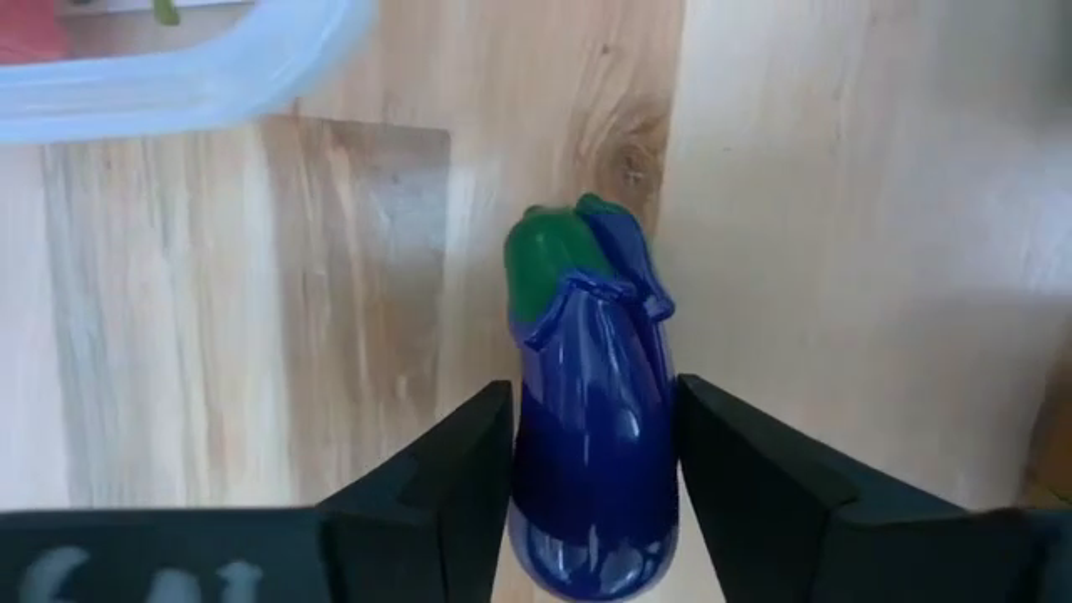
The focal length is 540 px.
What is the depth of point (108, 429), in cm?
12.7
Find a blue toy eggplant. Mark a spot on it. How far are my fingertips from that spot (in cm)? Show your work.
Where the fingertips would meet: at (591, 401), depth ~ 11.0 cm
Blue toy eggplant: at (590, 417), depth ~ 9.0 cm
Forward = object depth - fingertip depth = 9.0 - 11.0 = -2.0 cm
Right of the fingertips ~ -0.2 cm
Down from the fingertips ~ -0.1 cm
Total distance = sqrt(forward**2 + right**2 + down**2) = sqrt((-2.0)**2 + (-0.2)**2 + (-0.1)**2) = 2.0 cm
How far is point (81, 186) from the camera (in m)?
0.116
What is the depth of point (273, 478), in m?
0.127
